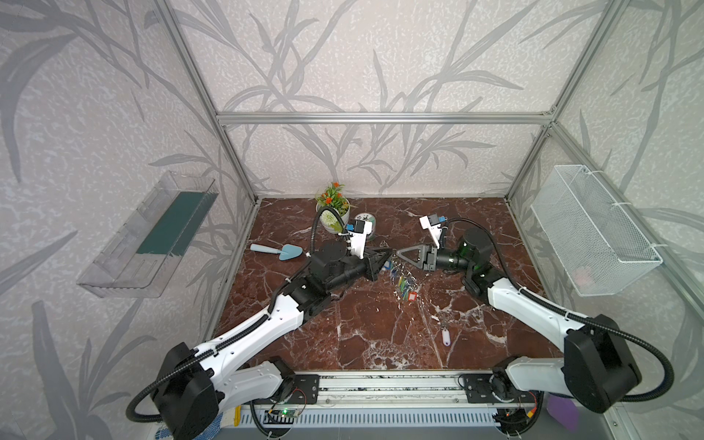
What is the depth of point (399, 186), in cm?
124.7
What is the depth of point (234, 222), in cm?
113.1
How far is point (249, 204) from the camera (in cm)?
127.7
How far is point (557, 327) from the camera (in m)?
0.46
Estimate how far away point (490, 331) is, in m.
0.86
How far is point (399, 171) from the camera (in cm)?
119.2
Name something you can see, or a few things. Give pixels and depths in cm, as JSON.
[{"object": "lilac key tag", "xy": [446, 336], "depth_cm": 84.9}]
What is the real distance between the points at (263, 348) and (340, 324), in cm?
40.2
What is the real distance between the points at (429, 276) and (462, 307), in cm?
15.1
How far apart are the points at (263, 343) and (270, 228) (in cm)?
70.8
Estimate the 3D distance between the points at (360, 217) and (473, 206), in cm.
52.9
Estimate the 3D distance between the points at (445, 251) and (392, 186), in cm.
61.6
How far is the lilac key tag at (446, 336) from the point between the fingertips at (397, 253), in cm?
34.8
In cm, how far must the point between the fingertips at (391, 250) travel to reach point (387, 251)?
1.8
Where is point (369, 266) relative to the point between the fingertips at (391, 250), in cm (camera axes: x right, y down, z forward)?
-5.9, 2.5, -8.6
